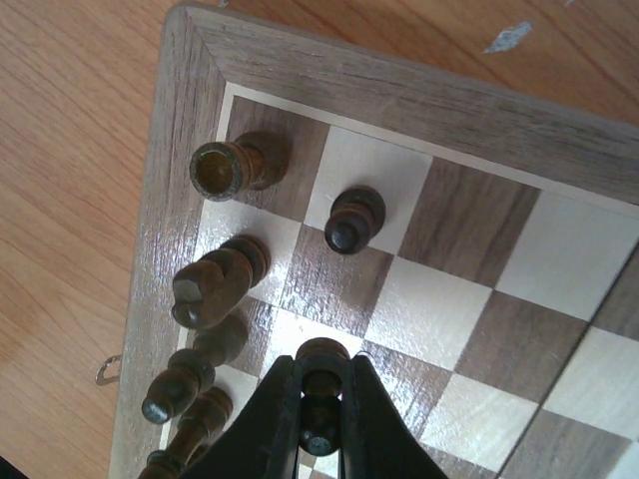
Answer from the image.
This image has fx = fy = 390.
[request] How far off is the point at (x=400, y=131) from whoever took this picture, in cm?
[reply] About 10.6cm
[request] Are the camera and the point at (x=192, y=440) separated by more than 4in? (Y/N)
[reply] Y
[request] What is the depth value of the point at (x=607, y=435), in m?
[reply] About 0.118m
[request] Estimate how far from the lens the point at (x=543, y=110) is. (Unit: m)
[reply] About 0.097m
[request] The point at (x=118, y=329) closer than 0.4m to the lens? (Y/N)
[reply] Y
